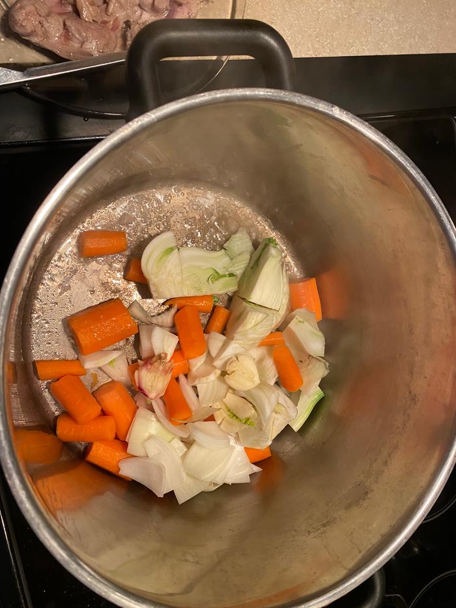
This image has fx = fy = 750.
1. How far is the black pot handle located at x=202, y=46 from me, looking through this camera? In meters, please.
0.469
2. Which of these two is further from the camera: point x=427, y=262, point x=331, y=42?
point x=331, y=42
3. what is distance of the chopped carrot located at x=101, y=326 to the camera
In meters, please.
0.559
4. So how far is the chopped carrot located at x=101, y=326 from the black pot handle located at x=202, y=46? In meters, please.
0.215
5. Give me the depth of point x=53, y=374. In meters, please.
0.556
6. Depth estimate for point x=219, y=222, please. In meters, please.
0.626
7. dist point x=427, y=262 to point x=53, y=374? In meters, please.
0.284
